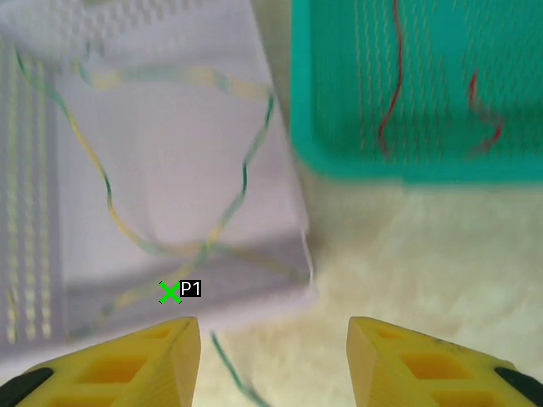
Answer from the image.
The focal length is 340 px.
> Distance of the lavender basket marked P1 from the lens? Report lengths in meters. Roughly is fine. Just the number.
0.30
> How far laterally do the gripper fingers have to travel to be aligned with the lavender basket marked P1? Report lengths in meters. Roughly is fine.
left by 0.09
